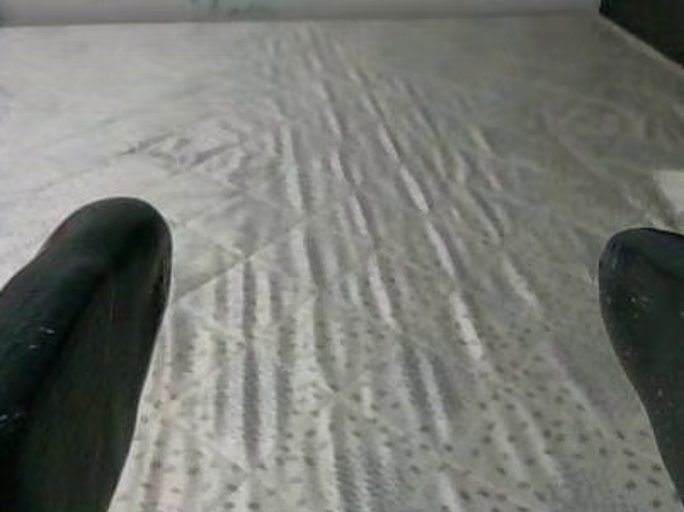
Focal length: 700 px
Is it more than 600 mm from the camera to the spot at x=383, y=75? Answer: yes
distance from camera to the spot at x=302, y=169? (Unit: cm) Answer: approximately 89 cm
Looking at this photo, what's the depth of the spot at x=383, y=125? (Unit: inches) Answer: approximately 39 in
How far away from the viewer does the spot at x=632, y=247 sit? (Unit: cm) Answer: approximately 10 cm
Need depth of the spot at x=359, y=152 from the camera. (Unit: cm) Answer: approximately 93 cm
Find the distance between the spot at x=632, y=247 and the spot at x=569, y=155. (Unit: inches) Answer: approximately 36 in
